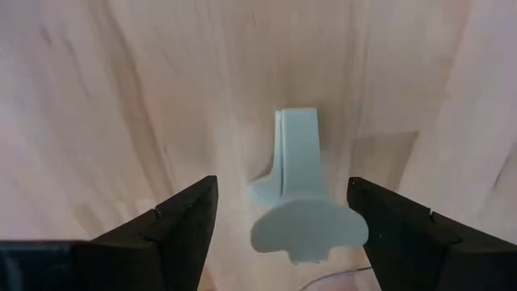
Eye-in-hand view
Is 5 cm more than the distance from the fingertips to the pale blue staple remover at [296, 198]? yes
